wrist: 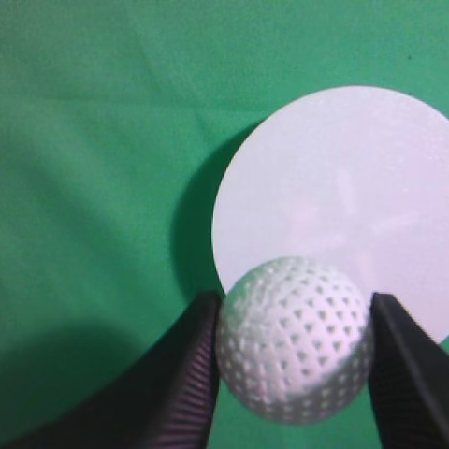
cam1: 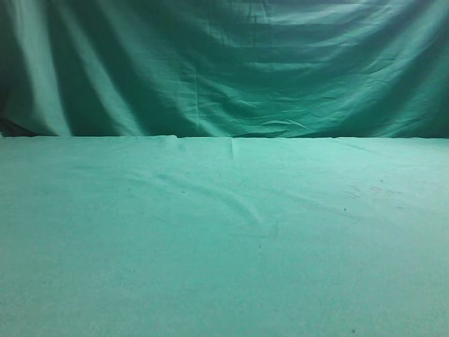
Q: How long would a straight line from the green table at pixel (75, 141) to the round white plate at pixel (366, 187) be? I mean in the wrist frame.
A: 130 mm
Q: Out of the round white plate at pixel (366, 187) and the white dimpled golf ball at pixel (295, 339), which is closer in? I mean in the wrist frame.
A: the white dimpled golf ball
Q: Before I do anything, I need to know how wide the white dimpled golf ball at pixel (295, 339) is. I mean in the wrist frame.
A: 34 mm
